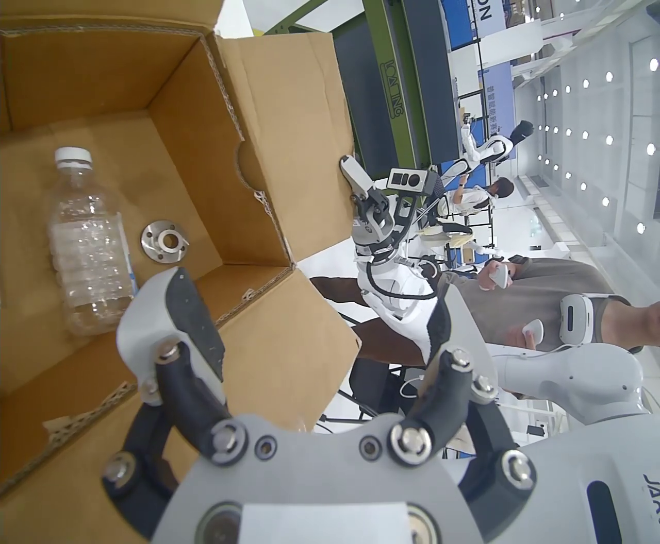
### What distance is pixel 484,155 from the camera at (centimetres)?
Depth: 274.7 cm.

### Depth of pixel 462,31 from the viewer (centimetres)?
Roughly 372.3 cm.

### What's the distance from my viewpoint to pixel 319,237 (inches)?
I'd say 11.5 in.

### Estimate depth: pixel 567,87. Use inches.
Close to 188.6 in.

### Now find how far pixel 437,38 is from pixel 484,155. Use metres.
2.257 m or so.

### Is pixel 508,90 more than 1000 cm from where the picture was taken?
no

